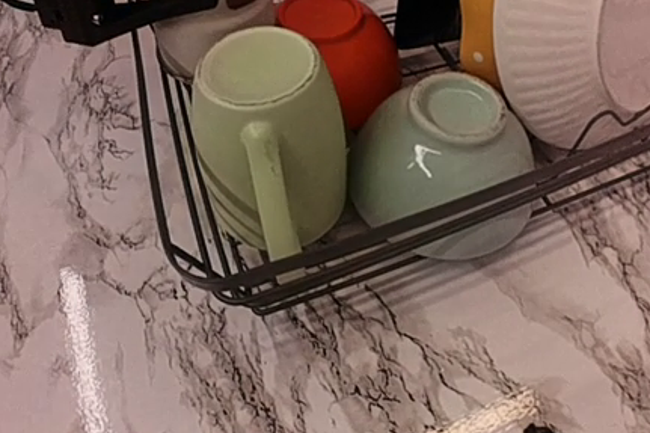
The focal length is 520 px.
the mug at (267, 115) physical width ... 7.0 centimeters
